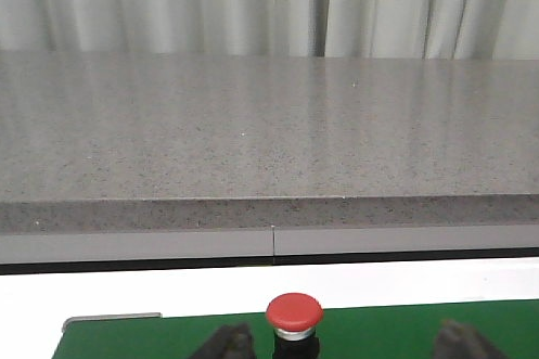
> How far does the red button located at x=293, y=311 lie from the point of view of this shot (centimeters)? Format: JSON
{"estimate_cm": 36.4}
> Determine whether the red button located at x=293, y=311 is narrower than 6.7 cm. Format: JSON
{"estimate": true}
